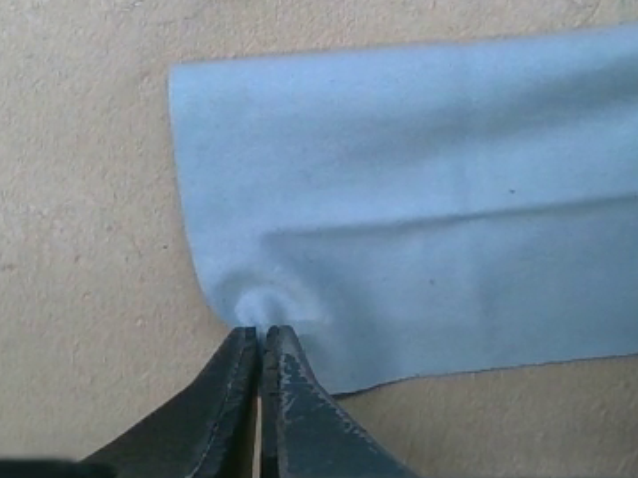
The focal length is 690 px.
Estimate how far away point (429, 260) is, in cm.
16.2
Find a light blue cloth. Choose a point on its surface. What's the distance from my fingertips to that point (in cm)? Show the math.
Where the fingertips would meet: at (262, 342), depth ≈ 14.8 cm
Light blue cloth: at (494, 203), depth ≈ 16.2 cm
Ahead = object depth − fingertip depth = 16.2 − 14.8 = 1.4 cm
Right of the fingertips ≈ 5.4 cm
Down from the fingertips ≈ -3.0 cm
Straight-line distance = √(ahead² + right² + down²) = √(1.4² + 5.4² + (-3.0)²) = 6.3 cm
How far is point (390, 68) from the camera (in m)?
0.160
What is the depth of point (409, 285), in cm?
16.3
